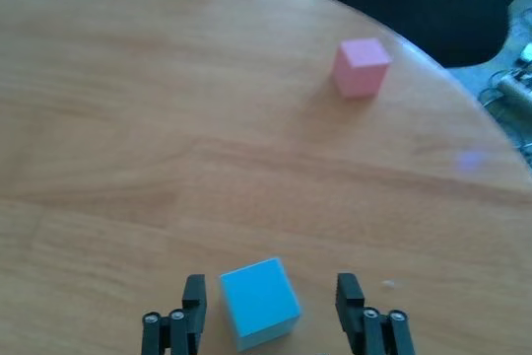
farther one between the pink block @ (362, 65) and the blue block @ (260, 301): the pink block
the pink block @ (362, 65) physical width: 4 centimeters
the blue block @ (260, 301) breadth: 3 centimeters
